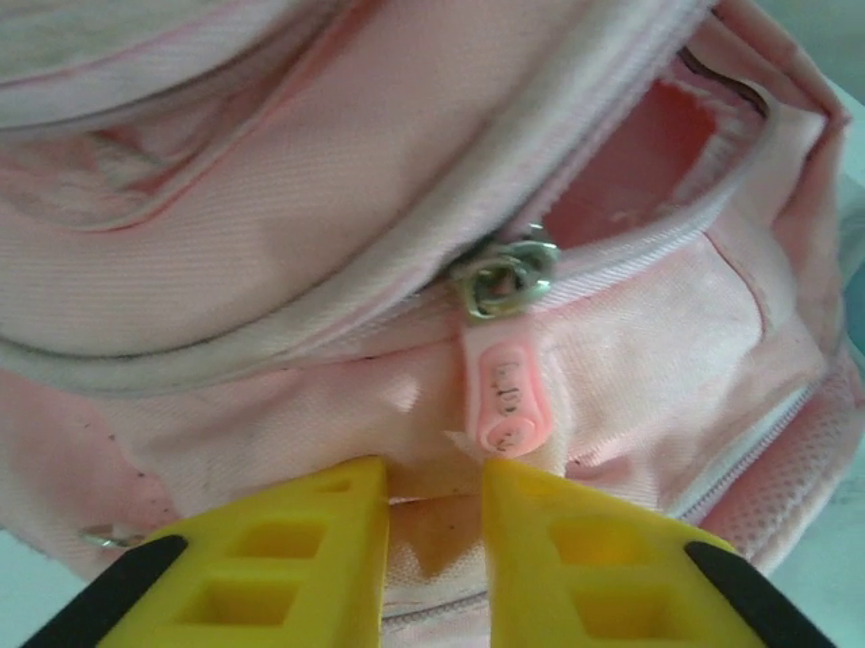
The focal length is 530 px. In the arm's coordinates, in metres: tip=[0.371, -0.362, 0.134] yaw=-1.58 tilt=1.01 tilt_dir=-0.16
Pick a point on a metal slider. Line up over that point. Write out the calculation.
Metal slider: at (507, 282)
Where the gripper would land: (436, 486)
Offset right in the image ≈ 0.002 m
Offset up in the image ≈ 0.022 m
Image right, in the arm's axes = (cos(yaw), sin(yaw)) = (cos(-1.58), sin(-1.58)) = (-0.009, -1.000)
Image up, in the arm's axes = (-sin(yaw), cos(yaw)) = (1.000, -0.009)
Move = offset right * image right + offset up * image up = 0.002 * (-0.009, -1.000) + 0.022 * (1.000, -0.009) = (0.022, -0.002) m
Target = tip + move = (0.371, -0.362) + (0.022, -0.002) = (0.393, -0.364) m
Distance to move = sqrt(0.022^2 + (-0.002)^2) = 0.022 m
Lined up already (within 0.02 m)? 0.022 >= 0.02, so no
